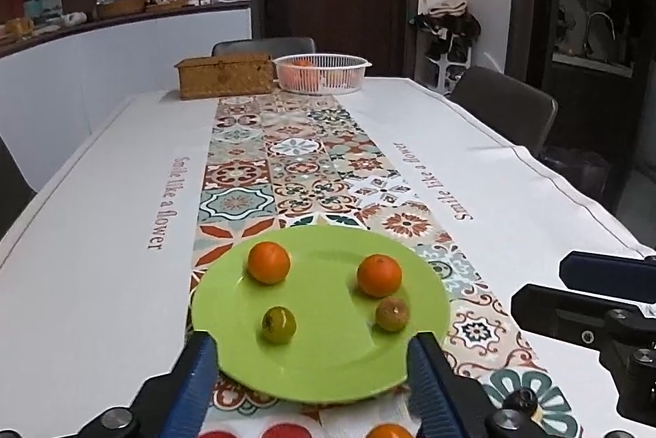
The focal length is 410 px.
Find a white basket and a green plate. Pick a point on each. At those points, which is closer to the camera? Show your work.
White basket: at (303, 72), depth ≈ 99.1 cm
Green plate: at (341, 358), depth ≈ 30.6 cm
Comparison: 30.6 < 99.1
Answer: green plate
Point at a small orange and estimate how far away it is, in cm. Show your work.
Pixel: (377, 274)
Opposite edges: (357, 276), (402, 276)
Apparent size = 402 - 357 = 45 px
Physical size ≈ 4.0 cm
Depth = focal length × physical size / apparent size = 410 × 4.0 / 45 = 36.4 cm
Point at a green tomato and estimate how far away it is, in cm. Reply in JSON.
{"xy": [277, 325], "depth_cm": 30.8}
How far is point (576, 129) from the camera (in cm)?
201.7
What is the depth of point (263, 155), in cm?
66.7
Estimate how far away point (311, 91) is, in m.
1.015
